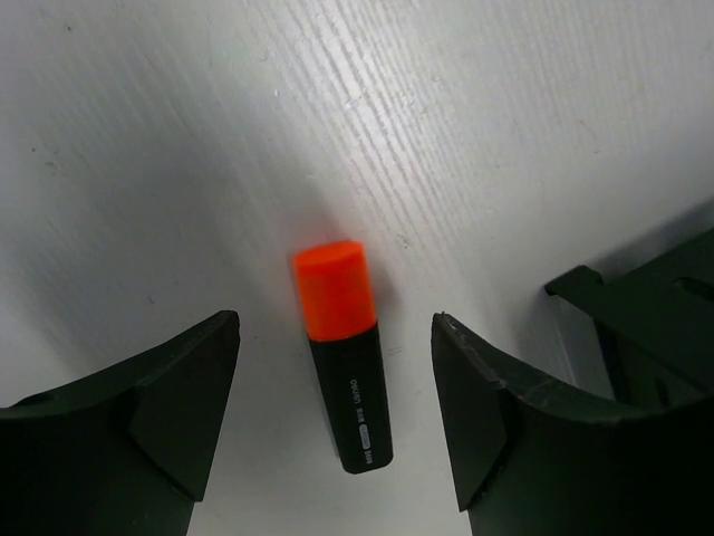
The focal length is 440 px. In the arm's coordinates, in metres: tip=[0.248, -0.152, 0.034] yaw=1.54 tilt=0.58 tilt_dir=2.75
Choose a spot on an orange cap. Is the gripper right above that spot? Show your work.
Orange cap: at (338, 298)
Going straight down, the gripper lands at: (328, 311)
Gap right in the picture ≈ 0.004 m
Gap up in the picture ≈ 0.005 m
Picture right, in the arm's axes = (cos(yaw), sin(yaw)) = (cos(1.54), sin(1.54)) = (0.031, 1.000)
Picture up, in the arm's axes = (-sin(yaw), cos(yaw)) = (-1.000, 0.031)
Move = gap right × picture right + gap up × picture up = 0.004 × (0.031, 1.000) + 0.005 × (-1.000, 0.031) = (-0.005, 0.004) m
Target = tip + move = (0.248, -0.152) + (-0.005, 0.004) = (0.243, -0.148) m
Distance to move = √((-0.005)² + 0.004²) = 0.006 m
Lined up (within 0.02 m)? 0.006 < 0.02, so yes
